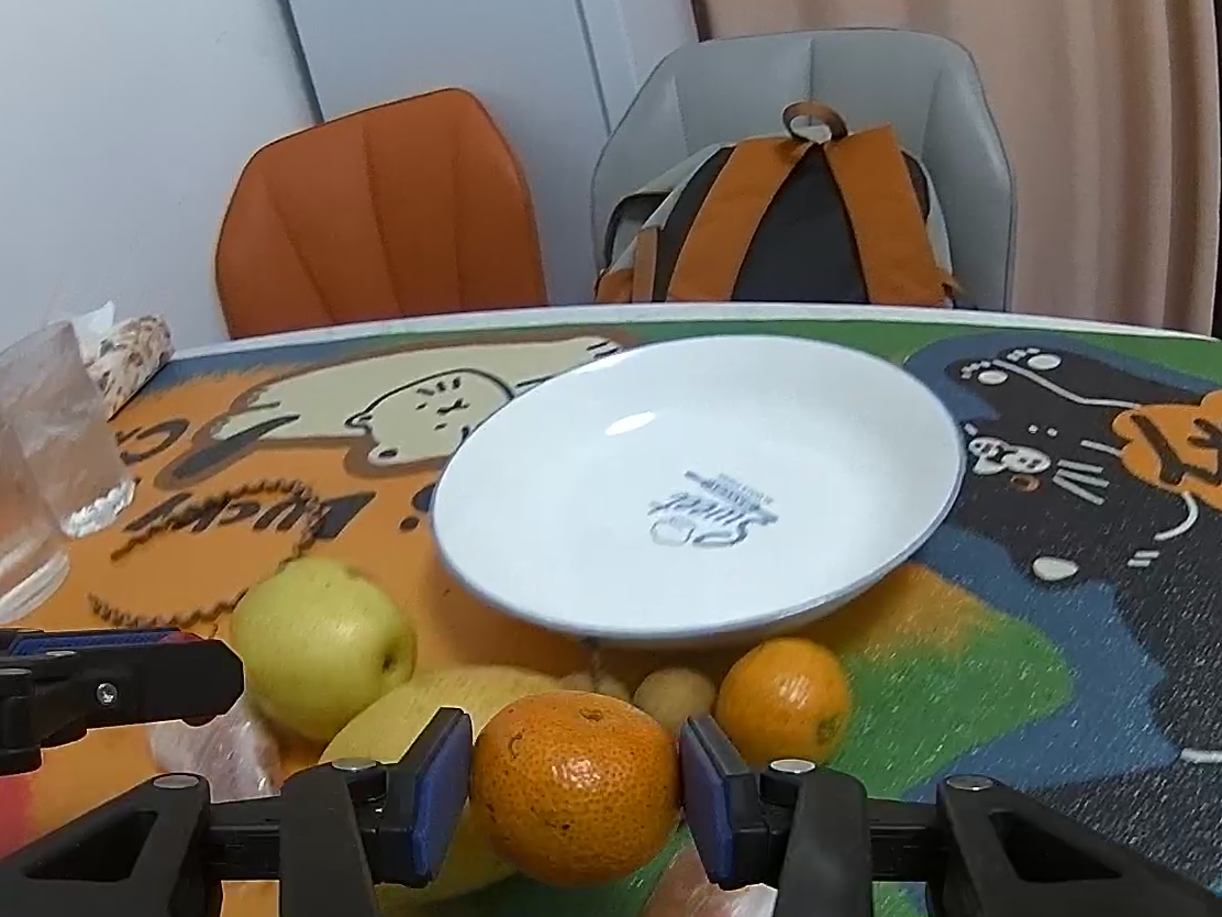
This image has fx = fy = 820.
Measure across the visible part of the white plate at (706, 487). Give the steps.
True span ≈ 19.9 cm
Opposite edges: (432, 518), (962, 461)
Span in pixels = sqrt((962 - 432)^2 + (518 - 461)^2) = 533 px
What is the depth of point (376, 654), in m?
0.253
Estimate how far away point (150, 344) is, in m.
0.697
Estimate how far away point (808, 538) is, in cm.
30.5
